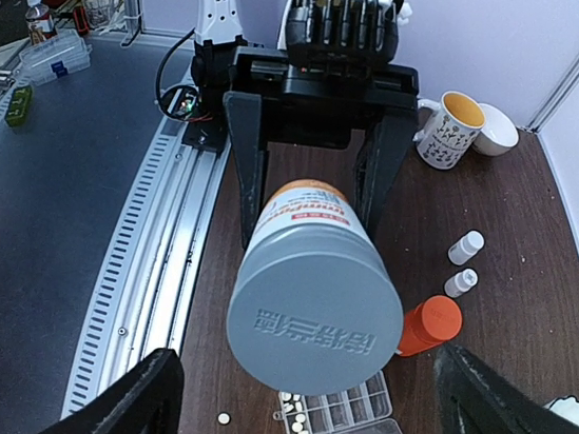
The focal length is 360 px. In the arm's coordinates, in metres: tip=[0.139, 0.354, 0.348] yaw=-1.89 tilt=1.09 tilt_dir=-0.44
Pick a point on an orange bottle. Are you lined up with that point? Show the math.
Orange bottle: at (432, 323)
Where the gripper would land, going straight down: (308, 370)
Offset right in the image ~ 0.183 m
Offset up in the image ~ 0.073 m
Image right, in the arm's axes = (cos(yaw), sin(yaw)) = (cos(-1.89), sin(-1.89)) = (-0.314, -0.949)
Image up, in the arm's axes = (-sin(yaw), cos(yaw)) = (0.949, -0.314)
Move = offset right * image right + offset up * image up = 0.183 * (-0.314, -0.949) + 0.073 * (0.949, -0.314) = (0.012, -0.197) m
New position = tip + move = (0.139, 0.354) + (0.012, -0.197) = (0.151, 0.157) m
Length of the move = sqrt(0.012**2 + (-0.197)**2) = 0.197 m
Lined up (within 0.02 m)? 0.197 >= 0.02, so no
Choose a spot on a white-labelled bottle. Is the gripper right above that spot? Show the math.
White-labelled bottle: at (470, 243)
Where the gripper would land, going straight down: (308, 370)
Offset right in the image ~ 0.299 m
Offset up in the image ~ 0.200 m
Image right, in the arm's axes = (cos(yaw), sin(yaw)) = (cos(-1.89), sin(-1.89)) = (-0.314, -0.949)
Image up, in the arm's axes = (-sin(yaw), cos(yaw)) = (0.949, -0.314)
Move = offset right * image right + offset up * image up = 0.299 * (-0.314, -0.949) + 0.200 * (0.949, -0.314) = (0.096, -0.347) m
New position = tip + move = (0.139, 0.354) + (0.096, -0.347) = (0.235, 0.007) m
Length of the move = sqrt(0.096**2 + (-0.347)**2) = 0.360 m
Lined up (within 0.02 m)? 0.360 >= 0.02, so no
